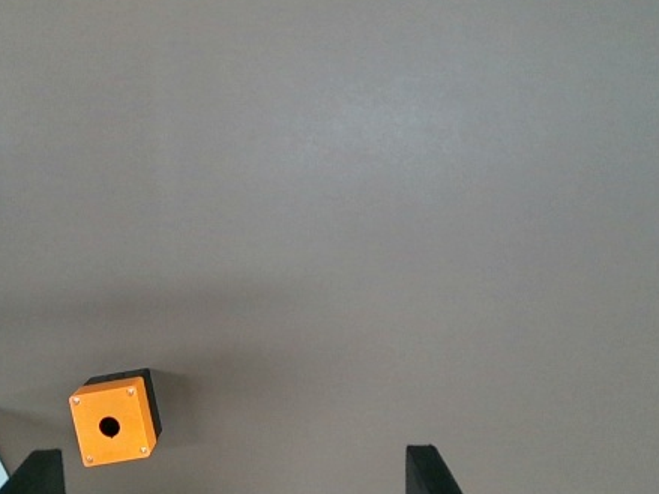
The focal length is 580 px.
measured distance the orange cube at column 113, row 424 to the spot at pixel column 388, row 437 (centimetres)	30.6
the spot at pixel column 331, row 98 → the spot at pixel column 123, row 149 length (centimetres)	23.3
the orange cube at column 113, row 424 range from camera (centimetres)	59.3
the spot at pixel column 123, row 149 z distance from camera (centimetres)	61.8
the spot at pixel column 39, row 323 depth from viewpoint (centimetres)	63.0
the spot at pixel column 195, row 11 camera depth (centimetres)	60.9
